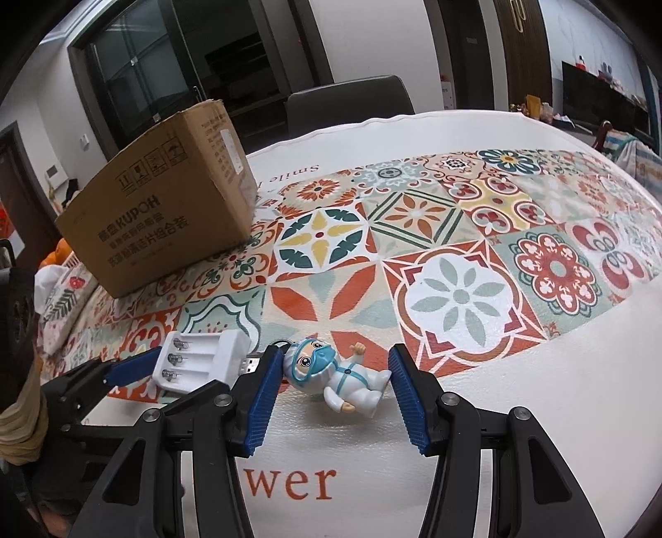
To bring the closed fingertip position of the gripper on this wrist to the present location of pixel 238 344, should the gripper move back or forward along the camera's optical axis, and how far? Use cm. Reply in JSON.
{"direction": "forward", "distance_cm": 1.9}

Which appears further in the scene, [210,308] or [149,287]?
[149,287]

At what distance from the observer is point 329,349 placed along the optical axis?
0.113 metres

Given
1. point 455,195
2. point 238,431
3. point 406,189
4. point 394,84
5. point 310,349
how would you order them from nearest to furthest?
point 238,431 → point 310,349 → point 455,195 → point 406,189 → point 394,84

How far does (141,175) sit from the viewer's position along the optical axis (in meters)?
0.163

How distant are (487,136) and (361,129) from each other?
0.256 meters

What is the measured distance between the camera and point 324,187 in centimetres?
29.1

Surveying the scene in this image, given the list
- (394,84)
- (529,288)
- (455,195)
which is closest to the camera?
(529,288)

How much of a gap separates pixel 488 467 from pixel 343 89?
0.831 metres

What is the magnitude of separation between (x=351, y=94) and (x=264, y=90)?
2.760 meters

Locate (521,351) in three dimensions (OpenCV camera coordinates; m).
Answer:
(0.105, 0.037, 0.112)

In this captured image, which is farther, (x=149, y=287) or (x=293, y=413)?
(x=149, y=287)

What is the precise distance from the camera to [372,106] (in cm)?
59.5

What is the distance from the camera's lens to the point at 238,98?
2.411 m

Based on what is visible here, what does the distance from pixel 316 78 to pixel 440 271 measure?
4.636 ft

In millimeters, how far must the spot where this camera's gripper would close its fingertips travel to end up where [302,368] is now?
28

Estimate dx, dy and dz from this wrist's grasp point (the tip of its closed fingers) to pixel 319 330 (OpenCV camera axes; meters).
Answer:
(-0.011, -0.008, 0.028)

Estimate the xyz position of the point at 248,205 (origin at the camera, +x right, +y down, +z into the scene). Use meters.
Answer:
(-0.097, -0.089, 0.264)

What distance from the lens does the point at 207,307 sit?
0.652 ft

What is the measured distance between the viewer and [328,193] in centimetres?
27.8

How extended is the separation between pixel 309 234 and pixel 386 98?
0.624 m

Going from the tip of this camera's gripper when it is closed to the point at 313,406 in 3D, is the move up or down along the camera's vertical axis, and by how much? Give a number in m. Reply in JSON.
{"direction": "down", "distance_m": 0.028}

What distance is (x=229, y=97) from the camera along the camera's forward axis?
7.786ft

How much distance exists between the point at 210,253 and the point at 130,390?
0.527 feet

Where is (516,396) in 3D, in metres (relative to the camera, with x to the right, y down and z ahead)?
(0.093, 0.057, 0.097)

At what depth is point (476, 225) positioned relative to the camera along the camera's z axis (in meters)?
0.186

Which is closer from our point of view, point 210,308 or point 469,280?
point 469,280
